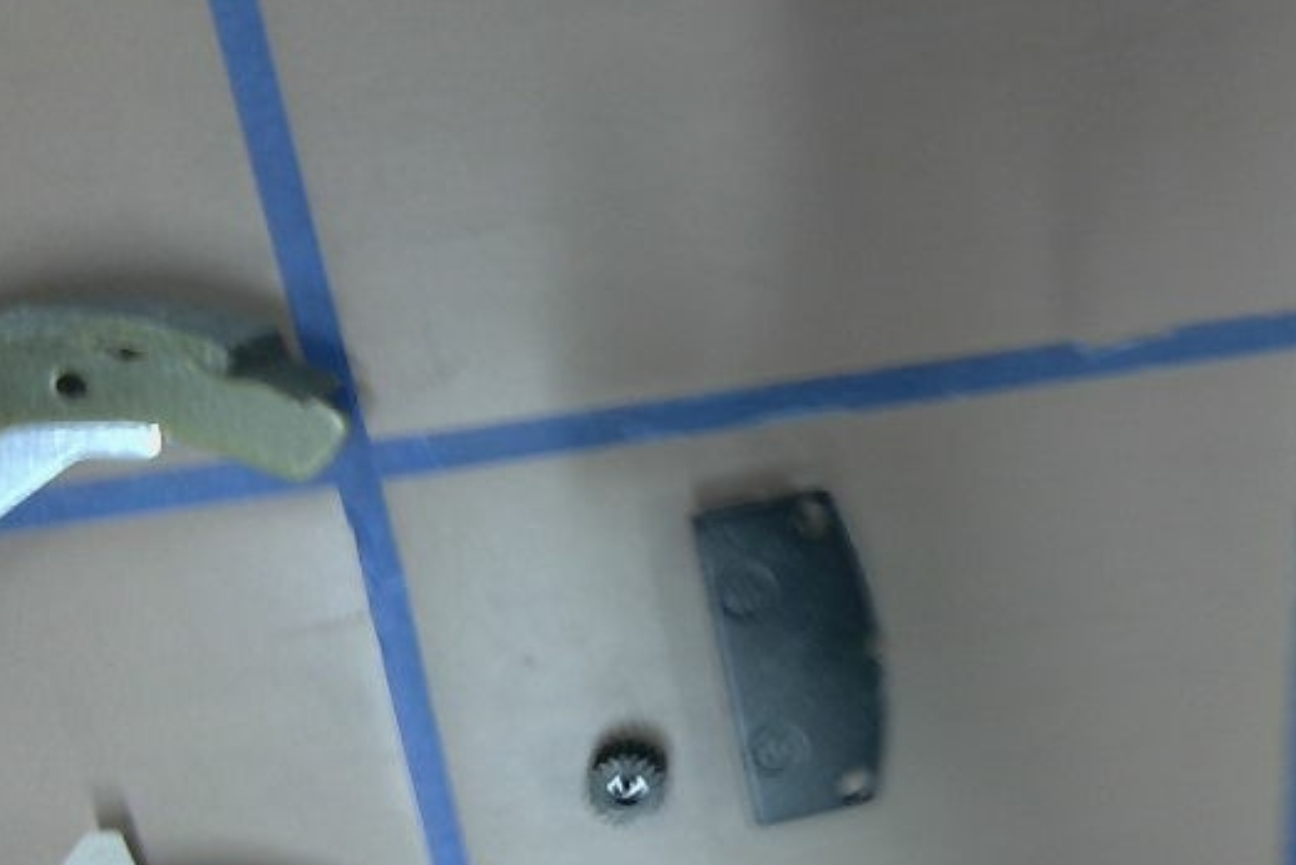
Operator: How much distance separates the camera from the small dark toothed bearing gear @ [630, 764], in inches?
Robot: ~11.7 inches
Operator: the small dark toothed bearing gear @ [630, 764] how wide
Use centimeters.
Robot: ~2.0 centimeters
